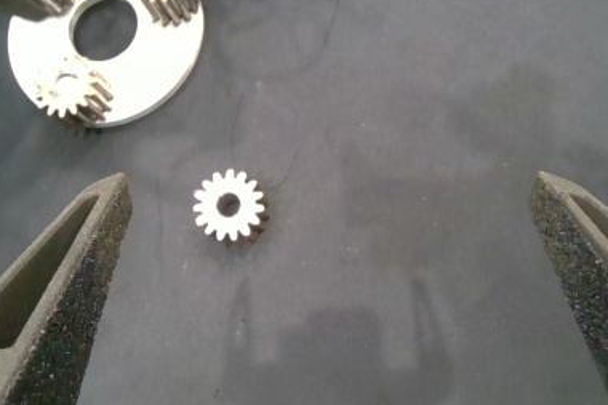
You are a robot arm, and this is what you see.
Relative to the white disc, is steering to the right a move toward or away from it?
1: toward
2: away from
2: away from
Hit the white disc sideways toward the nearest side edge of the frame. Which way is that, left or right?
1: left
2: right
1: left
